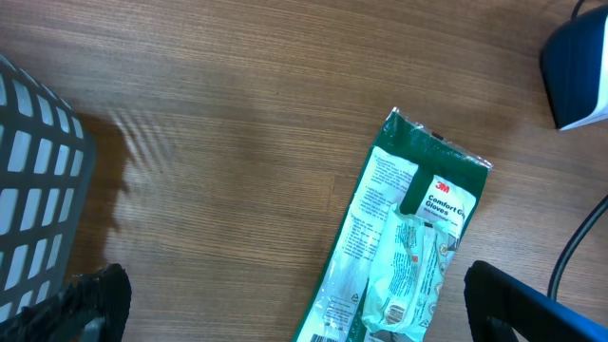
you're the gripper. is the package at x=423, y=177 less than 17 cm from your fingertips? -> no
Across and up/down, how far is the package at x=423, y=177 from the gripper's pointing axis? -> 12.6 cm to the right, then 7.6 cm down
